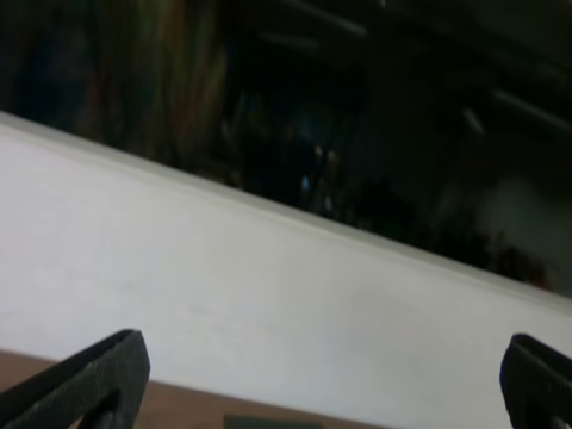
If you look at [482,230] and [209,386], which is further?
[482,230]

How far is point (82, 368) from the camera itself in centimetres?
7.5

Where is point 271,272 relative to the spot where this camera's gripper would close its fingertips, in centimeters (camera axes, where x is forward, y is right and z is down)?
(65.1, -3.5, 7.6)

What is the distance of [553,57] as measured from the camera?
0.785 m

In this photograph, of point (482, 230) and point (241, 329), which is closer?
point (241, 329)

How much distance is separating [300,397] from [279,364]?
0.302 feet

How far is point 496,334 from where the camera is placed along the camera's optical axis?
2.684 ft

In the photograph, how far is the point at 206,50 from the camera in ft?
2.428

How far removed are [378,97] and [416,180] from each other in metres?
0.193

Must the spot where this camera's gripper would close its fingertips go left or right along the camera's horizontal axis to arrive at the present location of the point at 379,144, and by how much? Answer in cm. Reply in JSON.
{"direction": "right", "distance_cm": 18.7}

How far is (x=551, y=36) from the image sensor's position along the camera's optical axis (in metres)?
0.777

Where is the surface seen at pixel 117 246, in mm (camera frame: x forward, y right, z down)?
(711, -295, 56)

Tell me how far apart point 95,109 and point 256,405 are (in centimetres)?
64.2

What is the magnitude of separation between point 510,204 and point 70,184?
88.3 cm

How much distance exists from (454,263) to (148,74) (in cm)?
71.8

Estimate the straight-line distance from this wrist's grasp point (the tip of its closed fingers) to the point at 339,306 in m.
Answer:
0.700

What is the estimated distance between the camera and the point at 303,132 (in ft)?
2.548

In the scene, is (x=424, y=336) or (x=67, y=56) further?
(x=424, y=336)

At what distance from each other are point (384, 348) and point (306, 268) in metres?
0.247

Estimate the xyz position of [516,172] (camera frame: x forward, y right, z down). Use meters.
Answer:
(0.822, 0.518, -0.095)

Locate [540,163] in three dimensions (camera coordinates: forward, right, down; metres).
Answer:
(0.823, 0.577, -0.115)

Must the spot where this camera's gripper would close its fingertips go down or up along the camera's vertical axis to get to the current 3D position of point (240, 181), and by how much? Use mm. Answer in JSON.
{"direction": "up", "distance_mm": 99}

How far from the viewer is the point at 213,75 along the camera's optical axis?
748 millimetres

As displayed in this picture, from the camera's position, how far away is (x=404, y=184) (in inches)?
31.83

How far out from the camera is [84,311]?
2.383ft
